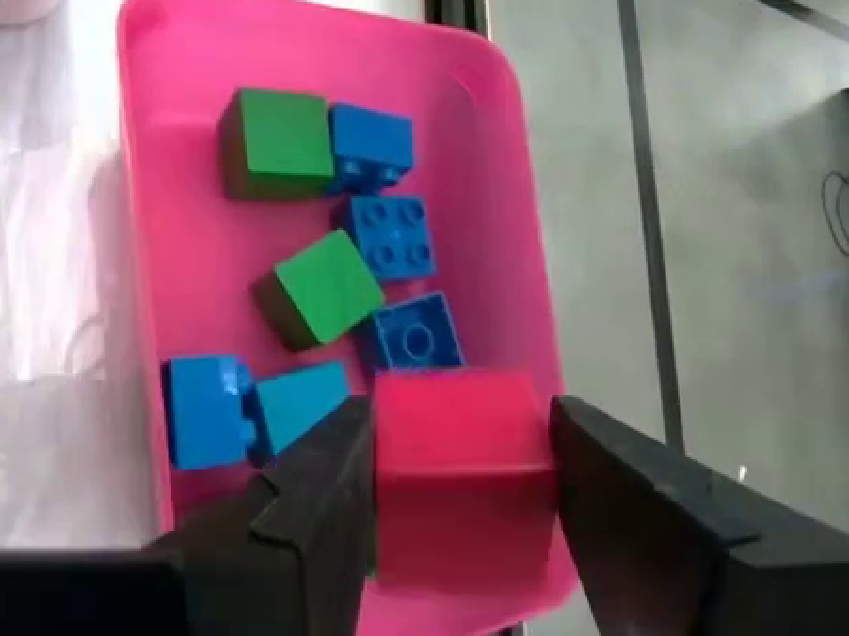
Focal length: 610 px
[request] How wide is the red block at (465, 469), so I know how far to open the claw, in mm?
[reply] 28 mm
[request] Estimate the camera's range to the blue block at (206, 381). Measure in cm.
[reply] 18.0 cm
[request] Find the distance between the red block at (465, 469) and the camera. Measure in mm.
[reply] 94 mm
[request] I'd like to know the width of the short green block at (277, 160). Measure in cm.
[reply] 3.8 cm
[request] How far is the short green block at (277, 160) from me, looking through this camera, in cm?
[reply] 19.9 cm
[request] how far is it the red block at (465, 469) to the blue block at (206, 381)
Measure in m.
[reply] 0.109 m
